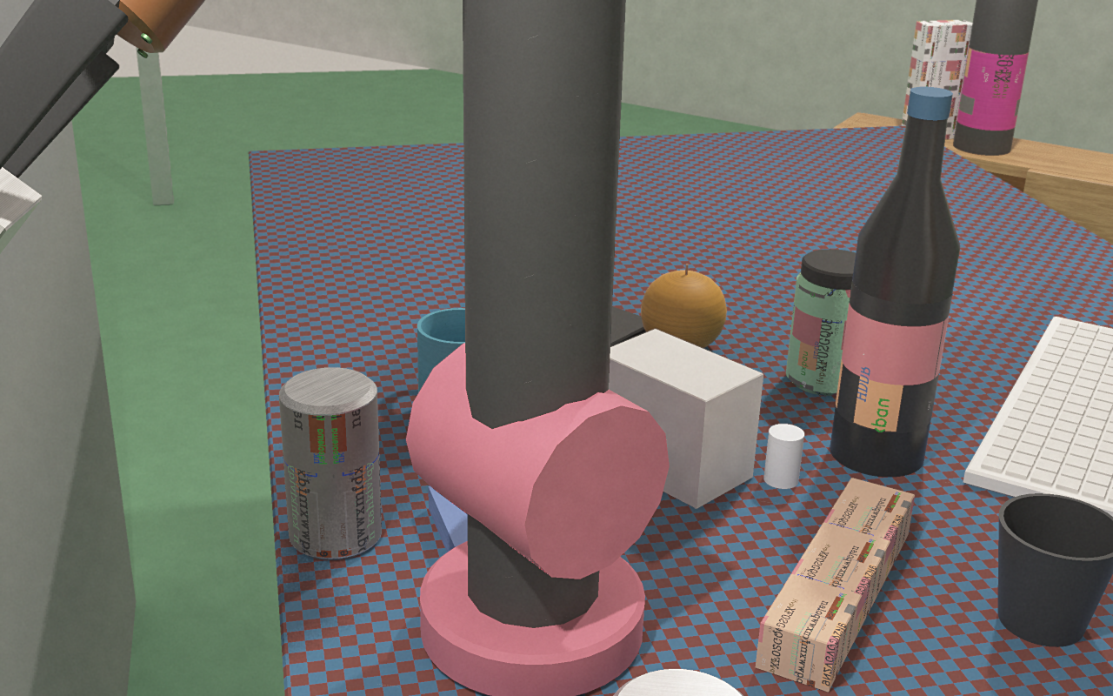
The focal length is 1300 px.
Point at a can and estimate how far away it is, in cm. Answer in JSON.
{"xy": [331, 462], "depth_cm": 87.5}
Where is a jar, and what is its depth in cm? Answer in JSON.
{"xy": [820, 320], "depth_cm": 113.1}
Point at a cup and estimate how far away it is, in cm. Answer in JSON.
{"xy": [1047, 580], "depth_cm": 82.0}
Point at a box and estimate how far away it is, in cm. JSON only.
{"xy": [835, 585], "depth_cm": 84.2}
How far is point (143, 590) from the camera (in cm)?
208.3
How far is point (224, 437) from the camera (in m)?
2.538
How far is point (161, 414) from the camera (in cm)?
261.4
